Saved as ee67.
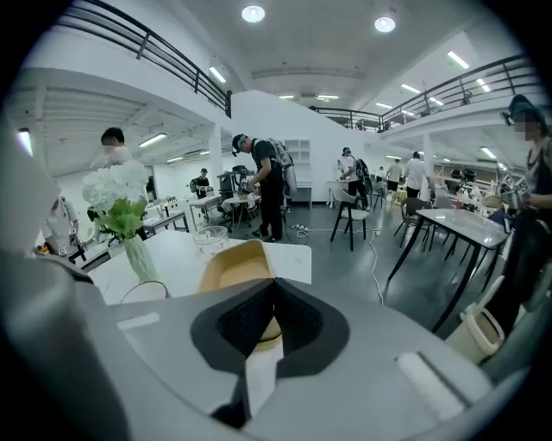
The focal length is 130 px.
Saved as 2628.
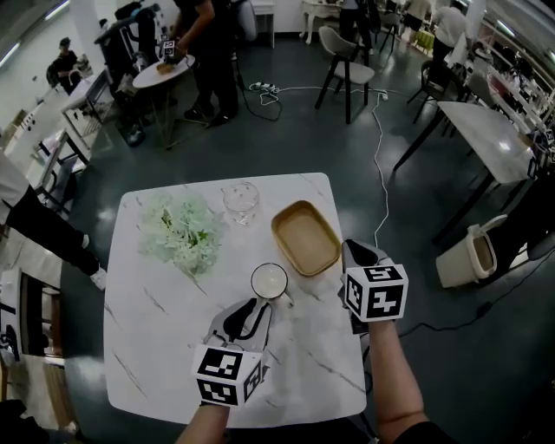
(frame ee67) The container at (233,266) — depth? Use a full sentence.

The image puts the container at (233,266) at a depth of 0.25m.

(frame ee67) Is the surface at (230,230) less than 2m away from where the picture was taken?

No

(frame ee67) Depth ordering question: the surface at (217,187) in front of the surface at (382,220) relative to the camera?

No

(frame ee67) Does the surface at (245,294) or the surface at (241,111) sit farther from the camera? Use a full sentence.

Checking the surface at (245,294) against the surface at (241,111), the farther from the camera turns out to be the surface at (241,111).

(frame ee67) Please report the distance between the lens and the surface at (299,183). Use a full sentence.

The depth of the surface at (299,183) is 3.52m.

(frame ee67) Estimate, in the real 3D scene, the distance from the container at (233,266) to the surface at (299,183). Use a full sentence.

Going straight from the container at (233,266) to the surface at (299,183) covers 3.50m.

